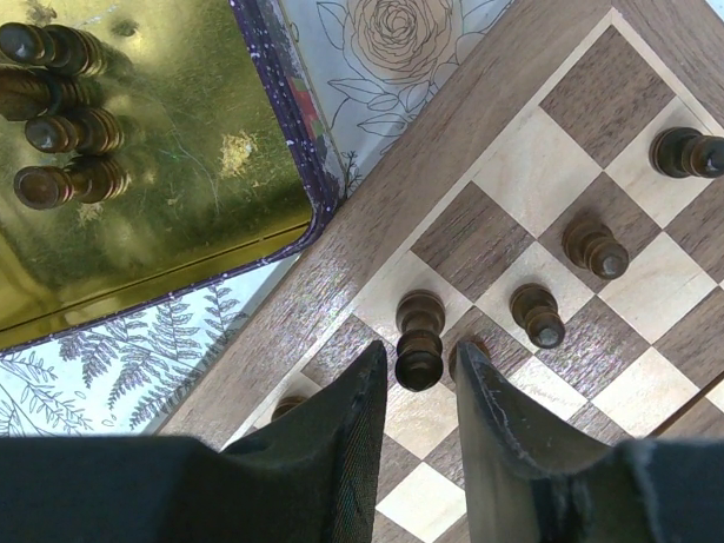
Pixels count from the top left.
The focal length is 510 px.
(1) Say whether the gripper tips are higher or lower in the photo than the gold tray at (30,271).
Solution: Lower.
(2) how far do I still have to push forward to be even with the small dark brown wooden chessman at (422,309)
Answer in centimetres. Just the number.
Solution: 2.3
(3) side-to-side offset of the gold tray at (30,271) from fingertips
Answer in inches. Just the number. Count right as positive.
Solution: -5.9
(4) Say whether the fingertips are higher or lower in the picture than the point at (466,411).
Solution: Higher.
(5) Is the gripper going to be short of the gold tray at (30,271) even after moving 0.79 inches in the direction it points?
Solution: Yep.
